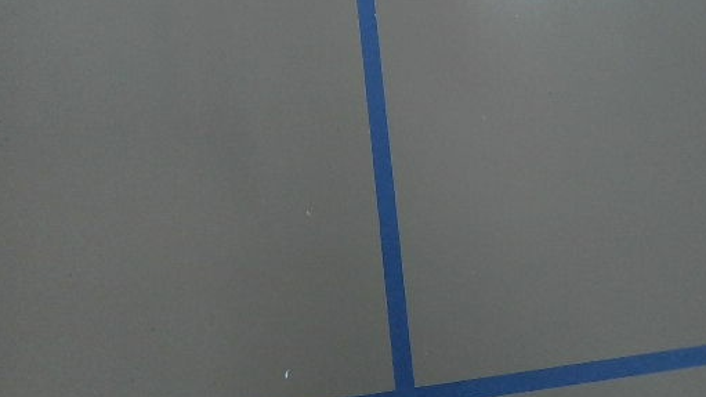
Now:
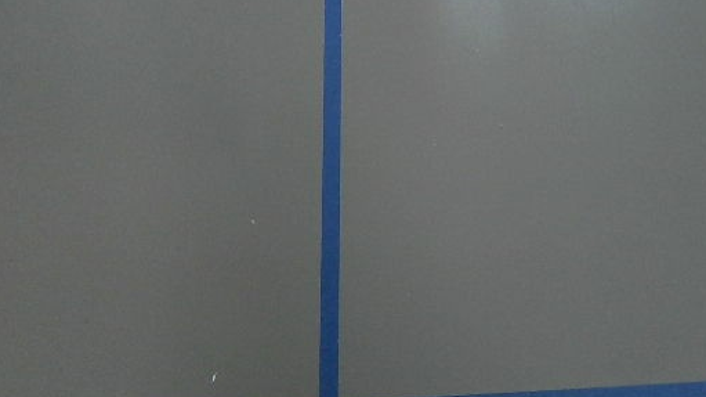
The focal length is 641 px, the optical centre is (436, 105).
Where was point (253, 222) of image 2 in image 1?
[308, 213]
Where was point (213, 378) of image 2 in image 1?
[286, 375]
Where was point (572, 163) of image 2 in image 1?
[627, 123]
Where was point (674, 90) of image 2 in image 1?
out of view
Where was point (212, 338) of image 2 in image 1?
[280, 334]
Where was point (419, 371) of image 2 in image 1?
[493, 349]
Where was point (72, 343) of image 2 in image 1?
[141, 353]
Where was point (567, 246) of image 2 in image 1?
[631, 208]
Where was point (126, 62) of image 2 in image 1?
[161, 65]
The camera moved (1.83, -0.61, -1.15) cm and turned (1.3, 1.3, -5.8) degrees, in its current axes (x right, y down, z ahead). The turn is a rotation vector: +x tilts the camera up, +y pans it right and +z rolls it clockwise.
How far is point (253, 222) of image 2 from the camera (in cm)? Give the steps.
Same point in image 1: (308, 213)
Lens distortion: small
With the camera's turn undone = (308, 213) rotated by (-1.3, -1.3, 5.8) degrees = (281, 214)
Disparity in x = 281 - 253 = 28 px
Pixels from centre = 281 - 436 = -155 px
Depth = (focal length * move right - pixels from centre * move ahead) / disparity = (641 * 1.83 - (-155) * (-1.15)) / 28 = (1173.03 - 178.25) / 28 = 994.78 / 28 = 35.5 cm
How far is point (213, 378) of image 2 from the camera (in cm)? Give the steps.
Same point in image 1: (286, 375)
Lens distortion: small
With the camera's turn undone = (286, 375) rotated by (-1.3, -1.3, 5.8) degrees = (241, 376)
Disparity in x = 241 - 213 = 28 px
Pixels from centre = 241 - 436 = -195 px
Depth = (focal length * move right - pixels from centre * move ahead) / disparity = (641 * 1.83 - (-195) * (-1.15)) / 28 = (1173.03 - 224.25) / 28 = 948.78 / 28 = 33.9 cm
